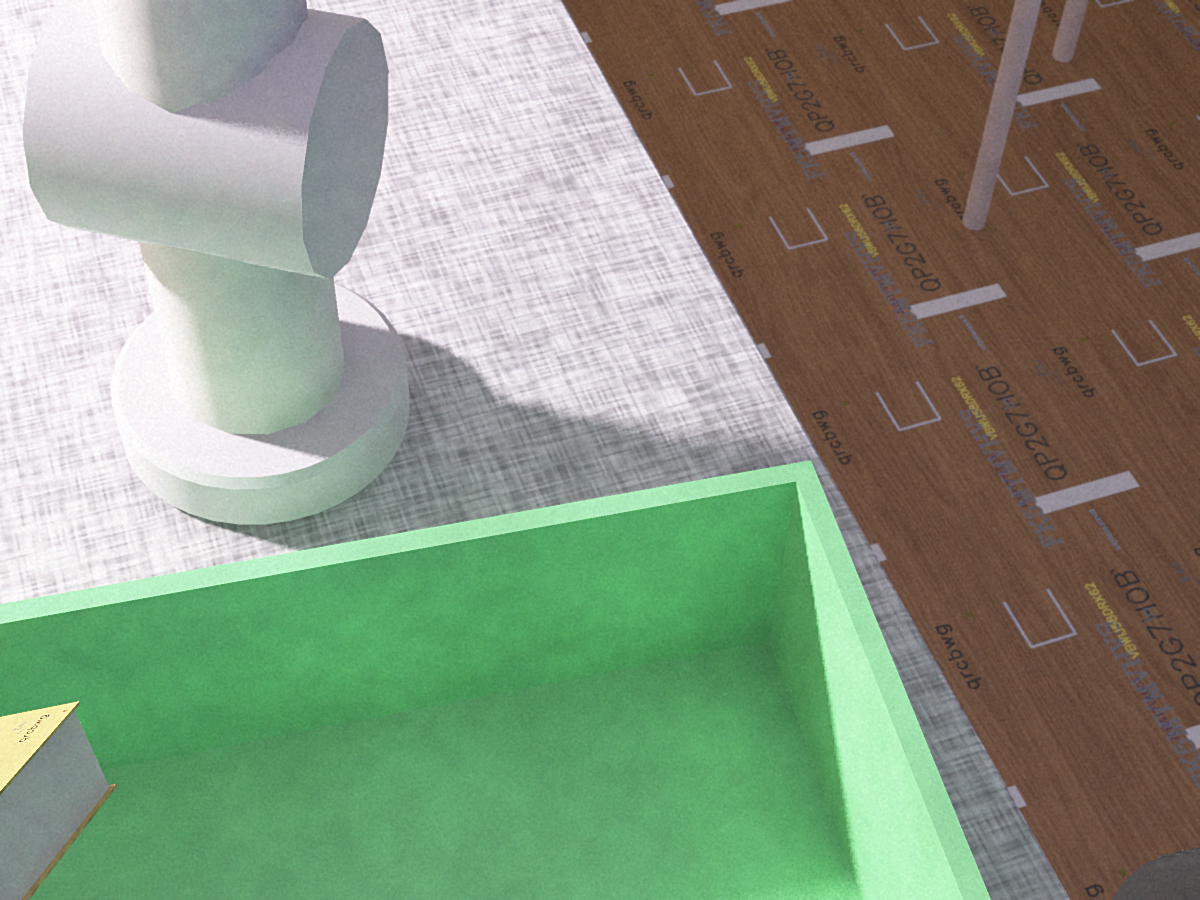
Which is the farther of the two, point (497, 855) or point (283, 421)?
point (283, 421)

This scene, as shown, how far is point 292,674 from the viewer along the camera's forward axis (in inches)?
29.92

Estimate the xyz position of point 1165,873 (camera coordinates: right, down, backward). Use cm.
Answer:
(16.7, 12.5, -53.6)

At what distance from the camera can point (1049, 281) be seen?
7.316 feet

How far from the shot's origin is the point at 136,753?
777 millimetres

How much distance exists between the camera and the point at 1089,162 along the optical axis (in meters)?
2.373

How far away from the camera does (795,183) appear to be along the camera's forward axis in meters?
2.334

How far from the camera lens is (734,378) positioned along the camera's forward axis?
93.9 centimetres

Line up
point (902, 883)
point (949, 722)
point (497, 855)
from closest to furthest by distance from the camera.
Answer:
point (902, 883), point (497, 855), point (949, 722)

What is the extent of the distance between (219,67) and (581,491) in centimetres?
28.6

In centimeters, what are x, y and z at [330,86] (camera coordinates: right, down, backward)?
(-10.8, -14.5, -72.3)

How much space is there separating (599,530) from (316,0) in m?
0.539

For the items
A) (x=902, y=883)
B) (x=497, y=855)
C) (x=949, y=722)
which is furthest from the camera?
(x=949, y=722)

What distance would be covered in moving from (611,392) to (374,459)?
0.433ft

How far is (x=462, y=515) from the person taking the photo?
87.7 centimetres

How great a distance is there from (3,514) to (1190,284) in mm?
1714

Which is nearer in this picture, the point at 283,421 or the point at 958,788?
the point at 958,788

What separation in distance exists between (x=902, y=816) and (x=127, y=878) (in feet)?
1.048

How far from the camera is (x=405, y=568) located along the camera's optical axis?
2.371 feet

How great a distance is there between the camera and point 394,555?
2.344ft

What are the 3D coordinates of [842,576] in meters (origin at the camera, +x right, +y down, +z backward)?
(0.095, 0.050, -0.711)

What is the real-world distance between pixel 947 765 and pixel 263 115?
40.1 cm
